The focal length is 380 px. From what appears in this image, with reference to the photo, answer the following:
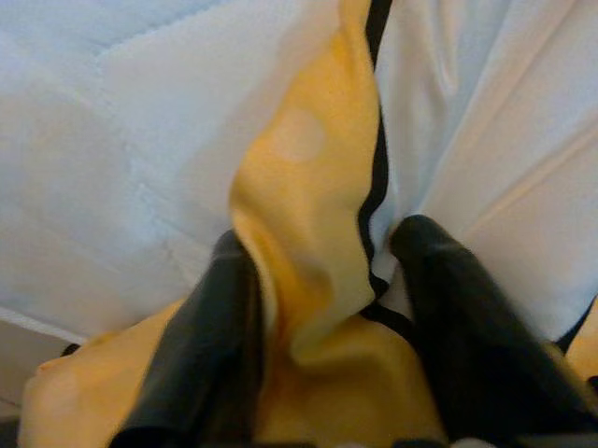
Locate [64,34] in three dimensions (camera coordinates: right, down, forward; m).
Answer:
(-0.047, -0.040, 0.077)

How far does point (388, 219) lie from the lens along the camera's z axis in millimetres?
91

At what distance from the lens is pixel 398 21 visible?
0.075m

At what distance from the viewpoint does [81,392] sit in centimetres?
9.0

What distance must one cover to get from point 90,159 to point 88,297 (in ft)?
0.137

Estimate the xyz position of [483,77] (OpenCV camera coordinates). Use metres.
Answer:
(0.043, -0.033, 0.083)

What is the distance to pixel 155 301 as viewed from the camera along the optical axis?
0.353 feet

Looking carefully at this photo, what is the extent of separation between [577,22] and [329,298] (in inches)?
3.10

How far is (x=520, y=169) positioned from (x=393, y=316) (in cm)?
4.7

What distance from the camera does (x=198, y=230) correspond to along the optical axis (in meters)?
0.097

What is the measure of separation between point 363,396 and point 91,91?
0.087 metres

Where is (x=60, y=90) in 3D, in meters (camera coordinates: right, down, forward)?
(-0.051, -0.030, 0.082)

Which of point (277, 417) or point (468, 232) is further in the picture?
point (468, 232)

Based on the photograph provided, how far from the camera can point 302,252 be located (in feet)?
0.236

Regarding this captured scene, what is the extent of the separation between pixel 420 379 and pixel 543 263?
4.4cm

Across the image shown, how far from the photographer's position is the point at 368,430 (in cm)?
7.1

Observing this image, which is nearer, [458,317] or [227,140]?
[458,317]

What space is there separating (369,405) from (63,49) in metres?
0.096

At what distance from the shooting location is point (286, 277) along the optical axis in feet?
0.242

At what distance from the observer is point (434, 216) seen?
95 millimetres
